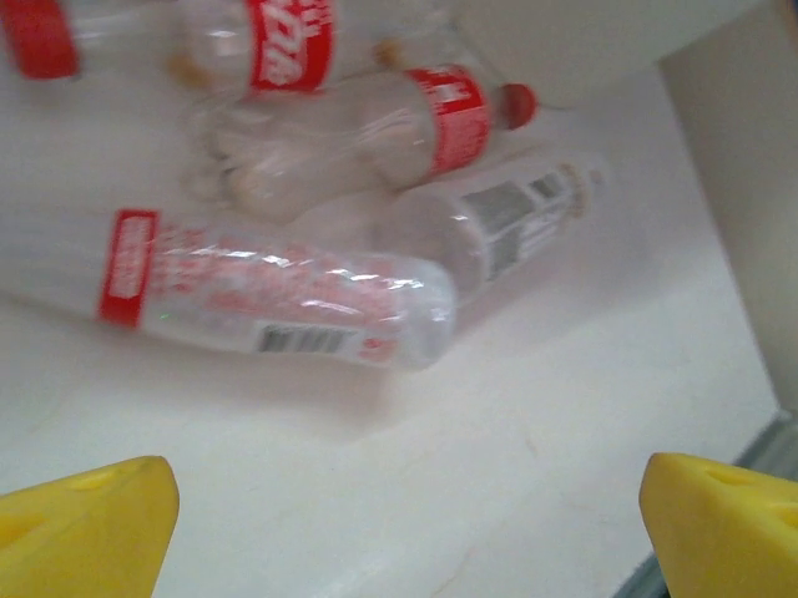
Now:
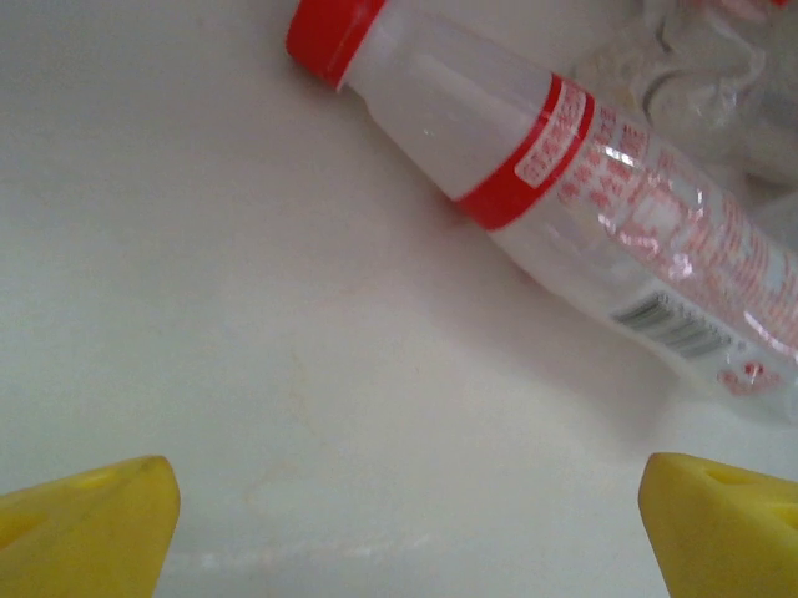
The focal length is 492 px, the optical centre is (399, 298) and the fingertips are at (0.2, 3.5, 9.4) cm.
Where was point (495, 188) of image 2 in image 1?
[110, 306]
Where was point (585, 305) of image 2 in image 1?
[235, 350]
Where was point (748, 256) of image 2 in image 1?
[318, 275]
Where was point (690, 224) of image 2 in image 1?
[260, 275]
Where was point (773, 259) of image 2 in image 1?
[345, 267]
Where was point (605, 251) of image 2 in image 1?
[212, 316]
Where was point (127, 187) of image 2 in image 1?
out of view
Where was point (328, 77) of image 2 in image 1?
out of view
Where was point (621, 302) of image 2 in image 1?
[249, 341]
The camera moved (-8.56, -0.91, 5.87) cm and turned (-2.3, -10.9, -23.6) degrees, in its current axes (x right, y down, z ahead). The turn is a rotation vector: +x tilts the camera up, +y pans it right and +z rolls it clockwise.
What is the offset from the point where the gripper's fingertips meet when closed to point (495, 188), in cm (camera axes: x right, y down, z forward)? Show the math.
Match in image 1: (110, 306)
Lens distortion: small
Corrected for the turn = (110, 306) rotated by (2.3, 10.9, 23.6) degrees = (244, 198)
Disparity in x = 244 − 495 = -251 px
Pixels from centre = 244 − 399 = -155 px
Depth = (focal length × move right − pixels from centre × move ahead) / disparity = (492 × (-8.56) − (-155) × 5.87) / (-251) = (-4211.52 − (-909.85)) / (-251) = -3301.67 / (-251) = 13.2 cm
Right of the camera = (x − centre x) × depth / focal length = (495 − 399) × 13.2 / 492 = 2.6 cm
Down from the camera = (y − centre y) × depth / focal length = (188 − 298) × 13.2 / 492 = -3.0 cm
From the fingertips = (right, down, depth) − fingertips = (2.6, -3.0, 13.2) − (0.2, 3.5, 9.4) = (2.4, -6.5, 3.8) cm
If I closed now, would that point be between the fingertips? no
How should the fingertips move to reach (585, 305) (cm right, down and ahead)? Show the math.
Match in image 1: (235, 350)
Lens distortion: small
Corrected for the turn = (235, 350) rotated by (2.3, 10.9, 23.6) degrees = (329, 280)
Disparity in x = 329 − 585 = -256 px
Pixels from centre = 329 − 399 = -70 px
Depth = (focal length × move right − pixels from centre × move ahead) / disparity = (492 × (-8.56) − (-70) × 5.87) / (-256) = (-4211.52 − (-410.9)) / (-256) = -3800.62 / (-256) = 14.8 cm
Right of the camera = (x − centre x) × depth / focal length = (585 − 399) × 14.8 / 492 = 5.6 cm
Down from the camera = (y − centre y) × depth / focal length = (305 − 298) × 14.8 / 492 = 0.2 cm
From the fingertips = (right, down, depth) − fingertips = (5.6, 0.2, 14.8) − (0.2, 3.5, 9.4) = (5.4, -3.3, 5.4) cm
If I closed now, would that point be between the fingertips? no
